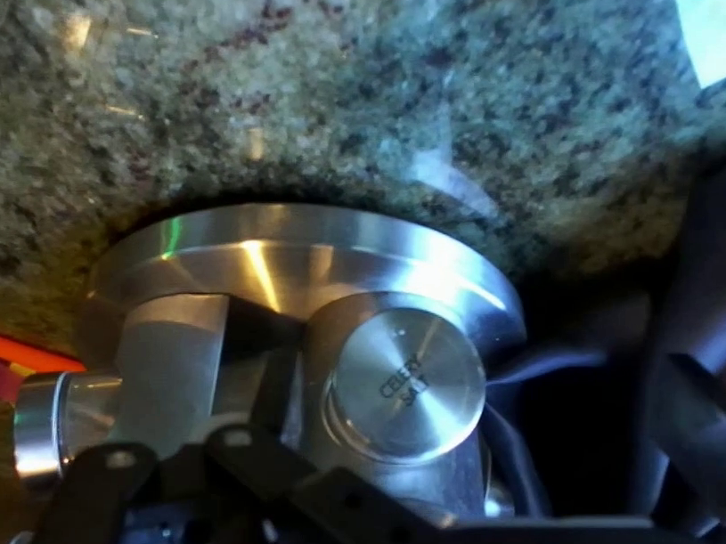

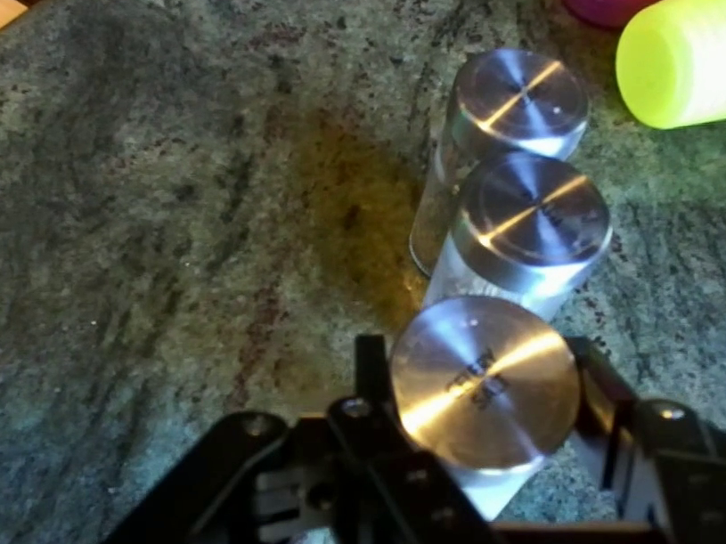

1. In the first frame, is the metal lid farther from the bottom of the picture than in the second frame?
no
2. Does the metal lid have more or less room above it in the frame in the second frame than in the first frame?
less
